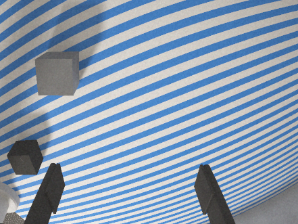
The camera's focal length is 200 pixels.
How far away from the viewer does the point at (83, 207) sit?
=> 35.9 centimetres
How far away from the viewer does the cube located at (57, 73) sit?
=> 19.5 centimetres
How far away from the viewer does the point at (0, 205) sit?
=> 27.9 centimetres
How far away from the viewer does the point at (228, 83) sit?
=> 27.8 centimetres
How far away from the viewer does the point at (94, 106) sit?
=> 26.4 centimetres
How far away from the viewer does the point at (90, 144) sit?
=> 29.1 centimetres
